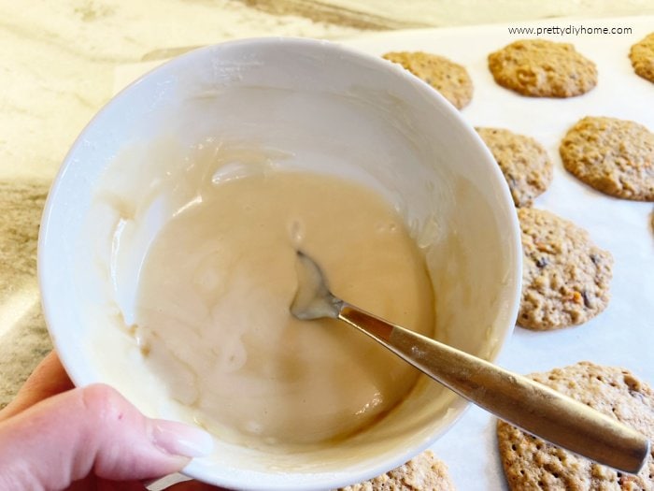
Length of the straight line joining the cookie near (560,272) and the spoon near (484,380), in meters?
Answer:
About 0.158 m.
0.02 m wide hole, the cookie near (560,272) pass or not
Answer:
no
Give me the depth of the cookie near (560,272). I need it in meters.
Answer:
The depth is 0.417 m.
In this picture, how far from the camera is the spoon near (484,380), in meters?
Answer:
The camera is 0.273 m from the spoon near (484,380).
